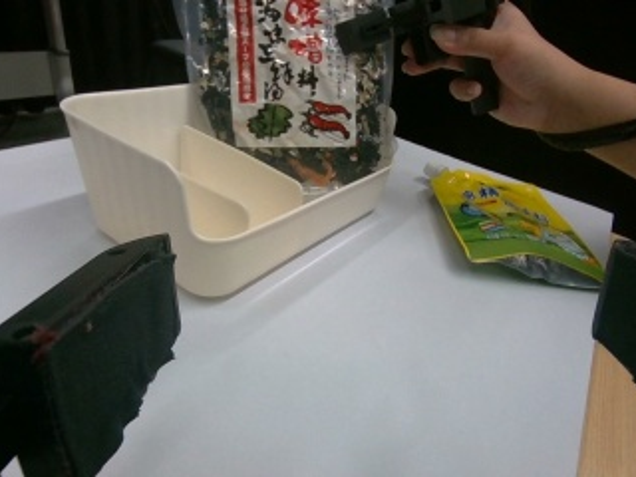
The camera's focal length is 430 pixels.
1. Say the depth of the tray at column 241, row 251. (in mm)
257
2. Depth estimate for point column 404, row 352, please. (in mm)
259
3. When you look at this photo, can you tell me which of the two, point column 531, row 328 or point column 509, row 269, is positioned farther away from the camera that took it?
point column 509, row 269
